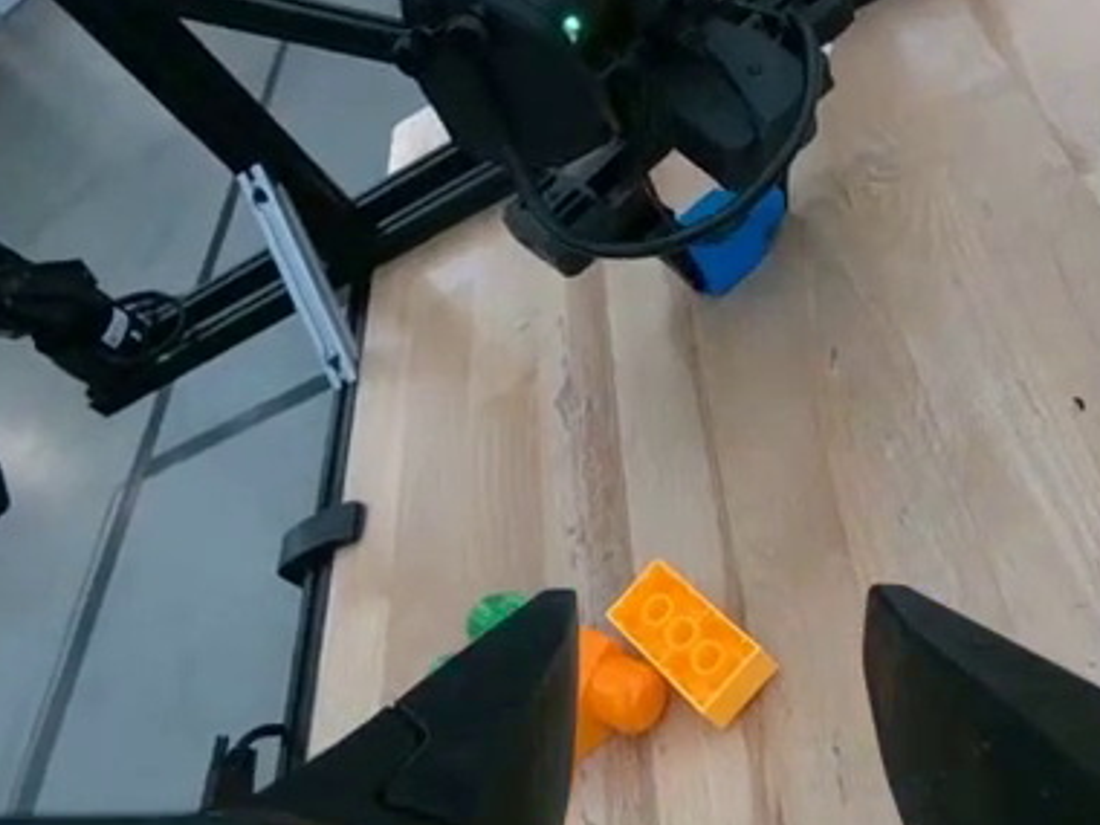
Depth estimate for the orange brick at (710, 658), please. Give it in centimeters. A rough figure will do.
35
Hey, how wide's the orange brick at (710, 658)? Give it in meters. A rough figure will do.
0.03
